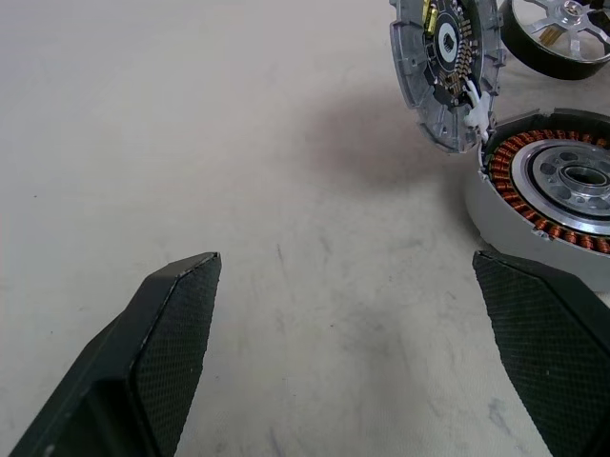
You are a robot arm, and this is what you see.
is the rotor at (562, 32) further away than 100 mm from cam yes
is the spot at (275, 405) further away than 50 mm from cam yes
is the spot at (427, 236) further away than 60 mm from cam yes
is the spot at (413, 246) further away than 100 mm from cam yes
is the spot at (68, 399) further away than 100 mm from cam no
is the spot at (80, 277) further away than 77 mm from cam yes
Along the viewing direction, how far away is the spot at (66, 342)? about 124 mm
